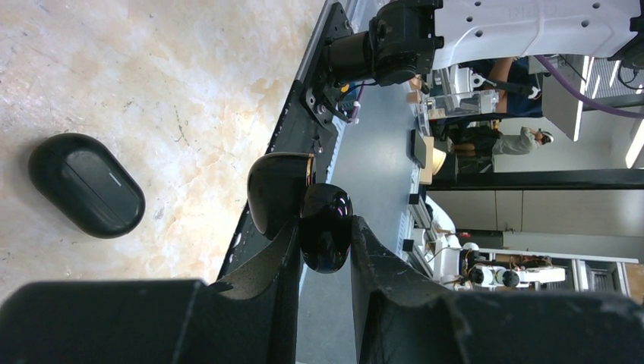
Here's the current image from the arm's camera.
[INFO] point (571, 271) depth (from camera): 127.5 inches
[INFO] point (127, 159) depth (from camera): 8.6 inches
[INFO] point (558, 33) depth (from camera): 13.5 inches
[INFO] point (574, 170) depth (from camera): 153.6 inches
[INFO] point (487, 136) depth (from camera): 171.8 inches
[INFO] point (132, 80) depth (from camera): 8.8 inches
